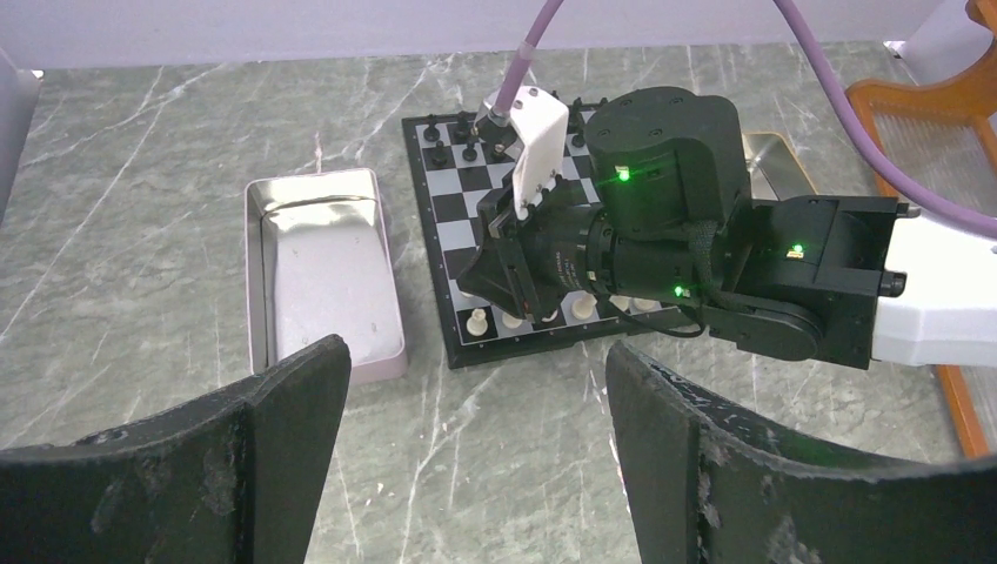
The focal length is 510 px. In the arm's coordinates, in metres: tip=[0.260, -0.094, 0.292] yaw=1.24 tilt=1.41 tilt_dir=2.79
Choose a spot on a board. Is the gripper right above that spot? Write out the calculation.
Board: pixel (452, 185)
Going straight down, the gripper lands at: (443, 487)
Gap right in the picture ≈ -0.010 m
Gap up in the picture ≈ 0.285 m
Picture right, in the arm's axes = (cos(yaw), sin(yaw)) = (cos(1.24), sin(1.24)) = (0.325, 0.946)
Picture up, in the arm's axes = (-sin(yaw), cos(yaw)) = (-0.946, 0.325)
Move = gap right × picture right + gap up × picture up = -0.010 × (0.325, 0.946) + 0.285 × (-0.946, 0.325) = (-0.273, 0.083) m
New position = tip + move = (0.260, -0.094) + (-0.273, 0.083) = (-0.013, -0.011) m
Distance to move = √((-0.273)² + 0.083²) = 0.285 m
Lined up (within 0.02 m)? 0.285 ≥ 0.02, so no
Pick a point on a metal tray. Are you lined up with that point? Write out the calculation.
Metal tray: pixel (320, 279)
Going straight down, the gripper lands at: (443, 487)
Gap right in the picture ≈ -0.125 m
Gap up in the picture ≈ 0.176 m
Picture right, in the arm's axes = (cos(yaw), sin(yaw)) = (cos(1.24), sin(1.24)) = (0.325, 0.946)
Picture up, in the arm's axes = (-sin(yaw), cos(yaw)) = (-0.946, 0.325)
Move = gap right × picture right + gap up × picture up = -0.125 × (0.325, 0.946) + 0.176 × (-0.946, 0.325) = (-0.207, -0.061) m
New position = tip + move = (0.260, -0.094) + (-0.207, -0.061) = (0.053, -0.155) m
Distance to move = √((-0.207)² + (-0.061)²) = 0.216 m
Lined up (within 0.02 m)? 0.216 ≥ 0.02, so no
